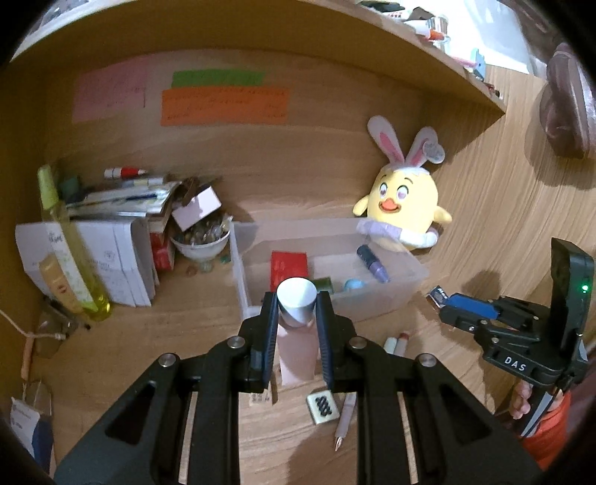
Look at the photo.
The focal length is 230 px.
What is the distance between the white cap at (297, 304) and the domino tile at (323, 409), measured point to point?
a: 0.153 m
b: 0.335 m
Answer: a: 0.153 m
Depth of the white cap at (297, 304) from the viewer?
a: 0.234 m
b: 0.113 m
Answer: b: 0.113 m
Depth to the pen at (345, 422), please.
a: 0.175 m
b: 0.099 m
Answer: a: 0.175 m
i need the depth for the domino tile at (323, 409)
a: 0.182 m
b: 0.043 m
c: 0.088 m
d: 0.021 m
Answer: a: 0.182 m
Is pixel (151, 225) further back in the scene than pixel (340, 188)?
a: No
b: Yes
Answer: a: No
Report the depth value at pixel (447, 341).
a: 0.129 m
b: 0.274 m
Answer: b: 0.274 m
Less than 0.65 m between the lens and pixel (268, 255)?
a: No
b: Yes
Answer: b: Yes
